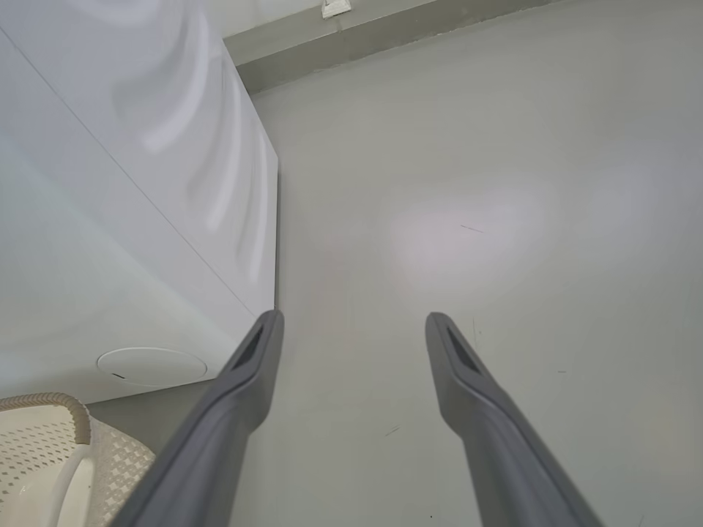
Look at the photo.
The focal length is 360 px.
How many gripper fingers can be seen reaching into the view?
Two

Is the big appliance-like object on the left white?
Yes, it is.

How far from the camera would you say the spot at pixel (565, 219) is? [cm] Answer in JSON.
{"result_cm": 44}

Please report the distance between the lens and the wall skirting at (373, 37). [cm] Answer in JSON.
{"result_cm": 78}

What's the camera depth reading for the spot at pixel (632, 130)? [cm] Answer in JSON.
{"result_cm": 49}

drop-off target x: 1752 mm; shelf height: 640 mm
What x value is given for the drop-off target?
The drop-off target's x value is 1752 mm.

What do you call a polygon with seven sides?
A heptagon

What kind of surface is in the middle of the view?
A smooth grey floor

